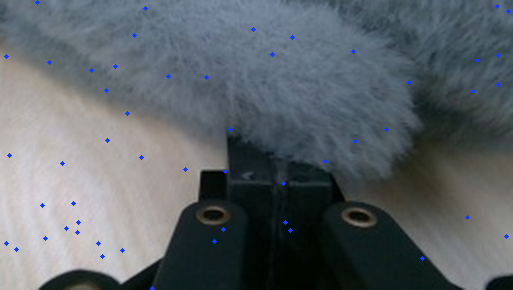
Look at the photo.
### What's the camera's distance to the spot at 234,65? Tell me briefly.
I'd estimate 8.2 centimeters.

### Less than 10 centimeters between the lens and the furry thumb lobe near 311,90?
Yes

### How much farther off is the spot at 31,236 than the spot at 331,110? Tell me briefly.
It's 3.3 centimeters deeper.

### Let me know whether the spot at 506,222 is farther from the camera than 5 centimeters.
Yes

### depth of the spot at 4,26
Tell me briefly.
I'd say 11.7 centimeters.

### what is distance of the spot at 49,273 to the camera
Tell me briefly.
11.2 centimeters.

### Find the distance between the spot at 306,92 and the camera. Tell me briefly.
8.2 centimeters or so.

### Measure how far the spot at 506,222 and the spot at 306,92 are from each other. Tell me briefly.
The distance is about 6.9 centimeters.

